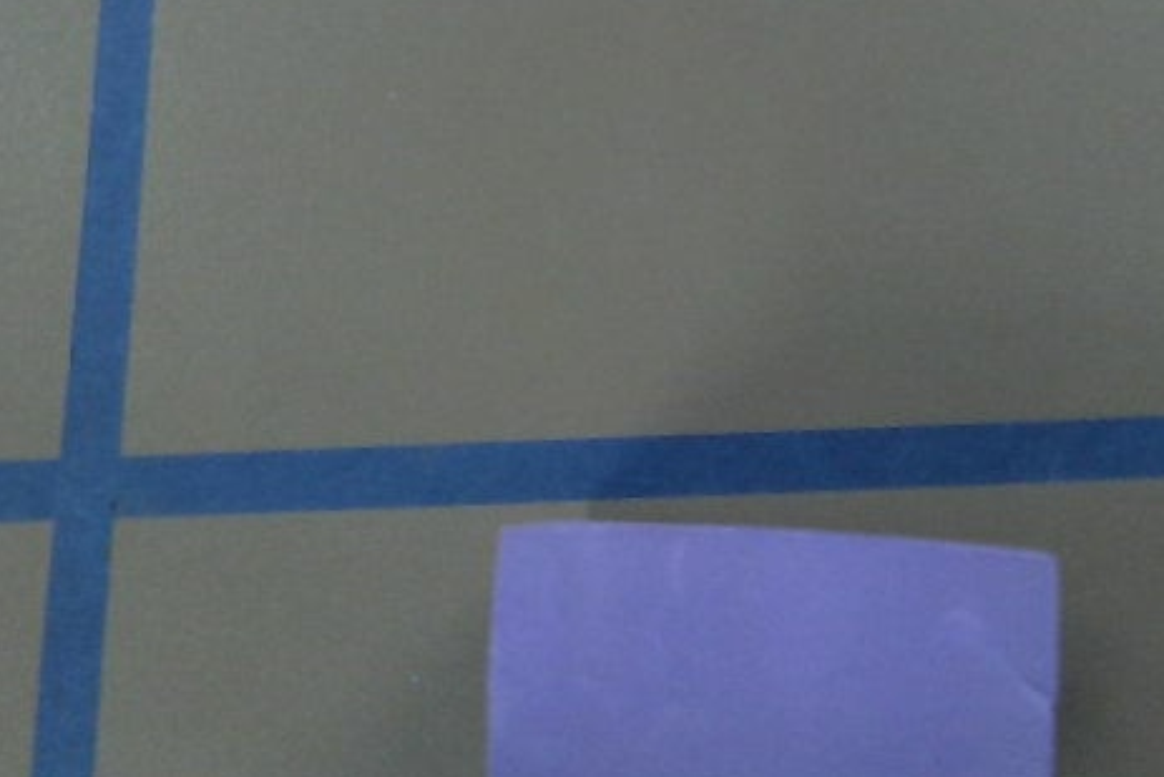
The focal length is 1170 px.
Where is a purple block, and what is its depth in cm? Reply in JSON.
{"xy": [700, 680], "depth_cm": 14.4}
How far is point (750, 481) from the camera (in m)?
0.195
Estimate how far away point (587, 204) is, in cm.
20.6
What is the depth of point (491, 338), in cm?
20.1
